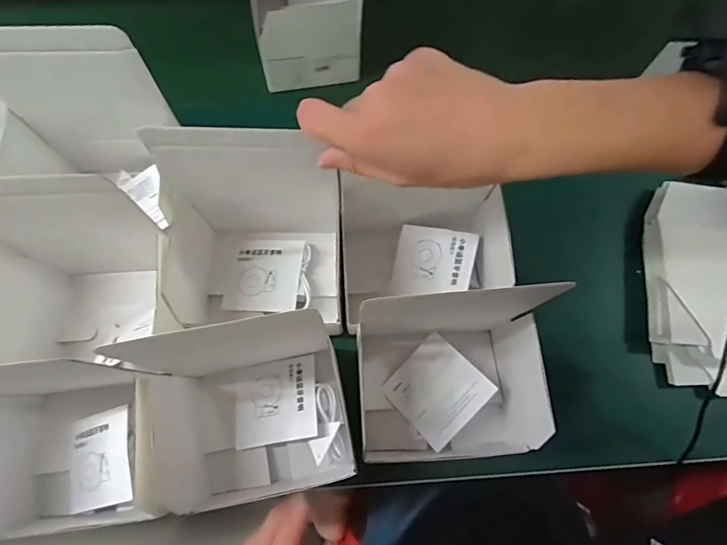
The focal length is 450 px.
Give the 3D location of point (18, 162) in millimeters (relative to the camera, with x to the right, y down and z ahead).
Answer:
(-316, -101, 411)

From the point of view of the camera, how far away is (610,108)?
10.41 inches

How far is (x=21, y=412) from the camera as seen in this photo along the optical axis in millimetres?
408

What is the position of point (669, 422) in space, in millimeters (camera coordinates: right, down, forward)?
(310, 152, 453)

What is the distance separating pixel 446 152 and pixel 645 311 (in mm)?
336

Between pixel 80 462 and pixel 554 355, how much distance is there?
1.587ft

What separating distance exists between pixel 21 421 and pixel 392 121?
16.67 inches

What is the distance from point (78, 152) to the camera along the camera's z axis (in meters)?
0.471

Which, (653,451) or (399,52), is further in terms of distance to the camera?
(399,52)

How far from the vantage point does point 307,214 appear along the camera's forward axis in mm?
442

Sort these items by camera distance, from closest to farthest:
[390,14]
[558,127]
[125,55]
[558,127]
[125,55]
[390,14]

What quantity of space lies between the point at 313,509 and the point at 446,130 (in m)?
0.876

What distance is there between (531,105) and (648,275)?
31.6 centimetres

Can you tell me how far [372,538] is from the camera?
57.4 centimetres

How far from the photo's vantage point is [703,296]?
1.476ft

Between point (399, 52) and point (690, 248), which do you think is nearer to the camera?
point (690, 248)

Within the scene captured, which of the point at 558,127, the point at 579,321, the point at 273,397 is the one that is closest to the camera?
the point at 558,127

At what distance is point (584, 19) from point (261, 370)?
879mm

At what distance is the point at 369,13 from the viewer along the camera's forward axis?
72.9 centimetres

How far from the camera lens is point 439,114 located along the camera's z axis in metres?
0.271

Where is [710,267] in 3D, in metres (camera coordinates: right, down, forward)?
(0.352, -0.005, 0.454)

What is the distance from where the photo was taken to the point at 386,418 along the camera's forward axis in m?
0.433
